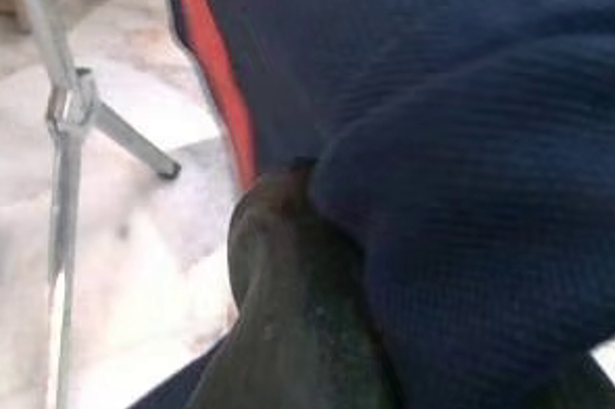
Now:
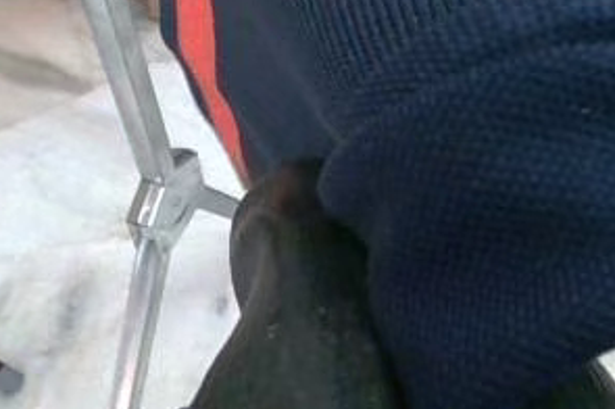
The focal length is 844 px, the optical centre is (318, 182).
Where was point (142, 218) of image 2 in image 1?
[60, 113]
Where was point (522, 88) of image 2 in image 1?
on the gripper
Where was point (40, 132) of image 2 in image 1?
out of view
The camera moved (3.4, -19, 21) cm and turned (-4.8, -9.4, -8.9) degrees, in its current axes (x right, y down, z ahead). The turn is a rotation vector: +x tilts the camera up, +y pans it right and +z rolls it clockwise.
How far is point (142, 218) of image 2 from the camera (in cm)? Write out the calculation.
Same point in image 1: (60, 113)
Lens distortion: small
With the camera's turn undone = (60, 113) rotated by (4.8, 9.4, 8.9) degrees = (222, 17)
Disparity in y = 17 - 218 = -201 px
Pixels from centre = 17 - 182 = -165 px
Depth = (focal length × move down - pixels from centre × move ahead) / disparity = (844 × (-19) - (-165) × 21) / (-201) = (-16036 - (-3465)) / (-201) = -12571 / (-201) = 62.5 cm
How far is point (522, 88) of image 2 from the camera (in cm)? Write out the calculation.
Same point in image 1: it moves with the camera, so can't triangulate
Depth ≈ 5.8 cm
